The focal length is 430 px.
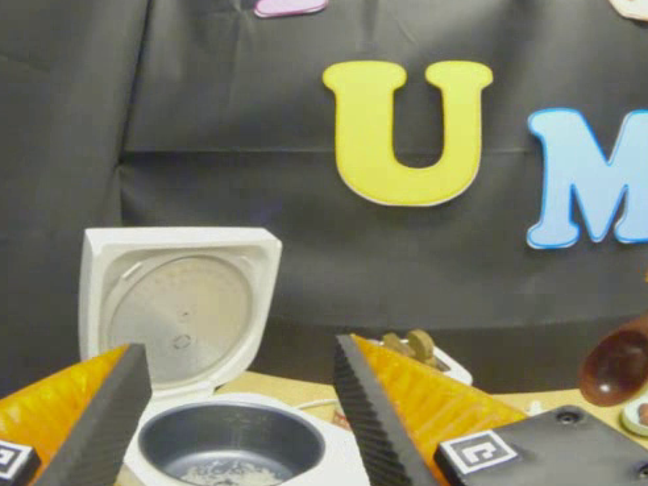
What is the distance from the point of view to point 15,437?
7.6 centimetres

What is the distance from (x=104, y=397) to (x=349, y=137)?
0.803 meters

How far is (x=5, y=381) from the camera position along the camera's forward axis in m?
0.638

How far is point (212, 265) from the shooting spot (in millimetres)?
484

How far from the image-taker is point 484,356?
80.9 centimetres

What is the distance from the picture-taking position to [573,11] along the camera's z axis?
2.277 ft

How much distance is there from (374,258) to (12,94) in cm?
82.0

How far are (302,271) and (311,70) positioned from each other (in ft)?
1.653

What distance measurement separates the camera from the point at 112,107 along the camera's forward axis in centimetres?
91.0

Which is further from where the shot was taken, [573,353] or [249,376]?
[249,376]

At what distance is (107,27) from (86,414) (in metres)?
1.105

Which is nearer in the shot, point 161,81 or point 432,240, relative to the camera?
point 432,240

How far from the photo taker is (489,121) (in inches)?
30.67

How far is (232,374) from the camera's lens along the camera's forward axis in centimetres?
58.1

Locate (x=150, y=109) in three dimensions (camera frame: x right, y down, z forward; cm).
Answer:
(-44.7, -38.5, 97.1)

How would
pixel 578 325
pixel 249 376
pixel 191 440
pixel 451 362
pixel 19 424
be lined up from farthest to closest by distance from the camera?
pixel 249 376 → pixel 578 325 → pixel 451 362 → pixel 191 440 → pixel 19 424

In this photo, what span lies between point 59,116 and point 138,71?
35.0 cm

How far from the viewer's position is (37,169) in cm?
69.8

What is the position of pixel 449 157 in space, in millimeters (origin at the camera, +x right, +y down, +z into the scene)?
(255, -181, 798)

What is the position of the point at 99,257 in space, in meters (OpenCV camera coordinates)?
(-0.216, 0.024, 0.370)

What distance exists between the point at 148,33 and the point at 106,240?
3.139 ft

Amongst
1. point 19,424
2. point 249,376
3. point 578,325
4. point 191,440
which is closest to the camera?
point 19,424

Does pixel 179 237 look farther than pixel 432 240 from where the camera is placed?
No
